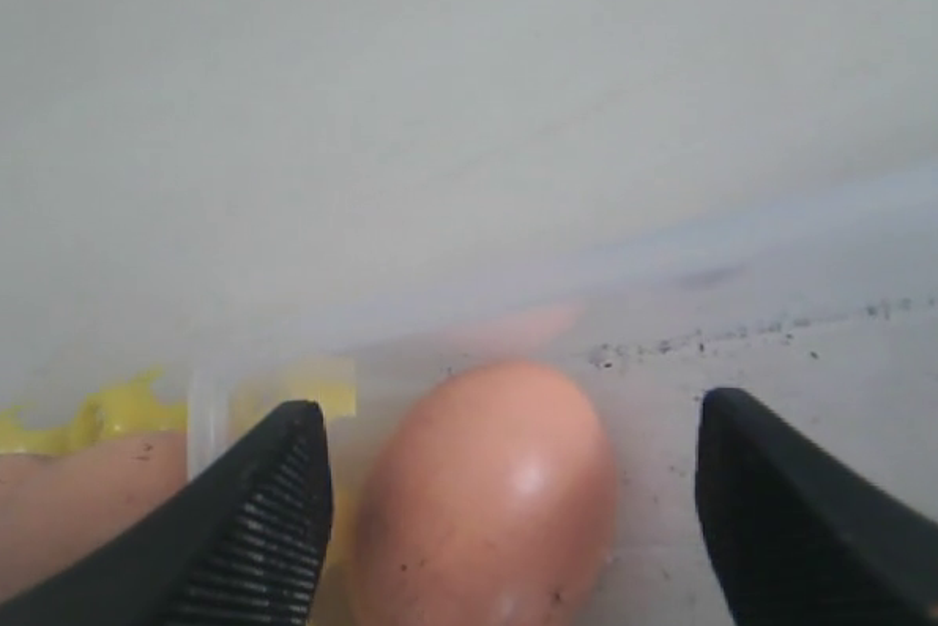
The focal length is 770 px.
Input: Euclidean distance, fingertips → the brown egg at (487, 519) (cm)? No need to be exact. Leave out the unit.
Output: 1
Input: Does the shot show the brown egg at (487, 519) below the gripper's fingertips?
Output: yes
